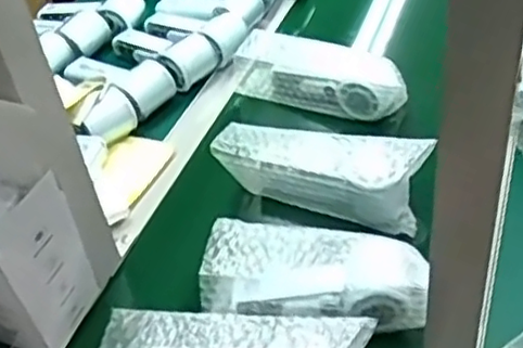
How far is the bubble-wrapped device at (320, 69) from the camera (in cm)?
84.5
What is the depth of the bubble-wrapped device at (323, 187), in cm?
71.3
